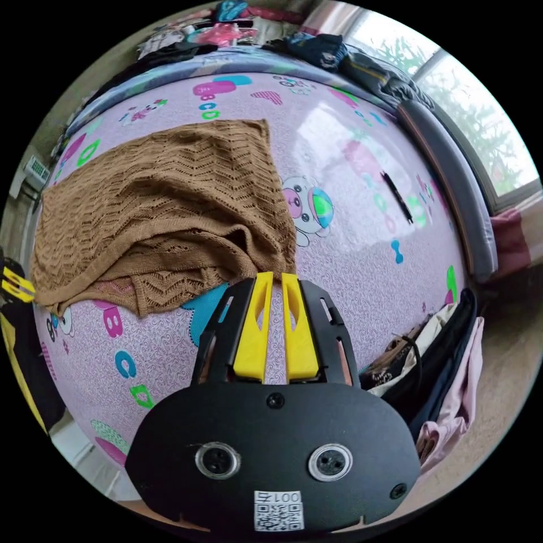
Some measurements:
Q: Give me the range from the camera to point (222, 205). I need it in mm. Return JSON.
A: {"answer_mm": 200}
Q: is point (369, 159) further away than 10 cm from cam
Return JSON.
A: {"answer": true}
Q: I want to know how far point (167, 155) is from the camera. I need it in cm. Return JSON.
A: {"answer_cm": 18.7}
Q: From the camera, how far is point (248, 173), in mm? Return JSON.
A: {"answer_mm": 215}
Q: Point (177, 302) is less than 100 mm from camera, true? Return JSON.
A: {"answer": false}
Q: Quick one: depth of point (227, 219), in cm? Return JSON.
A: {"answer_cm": 20.9}
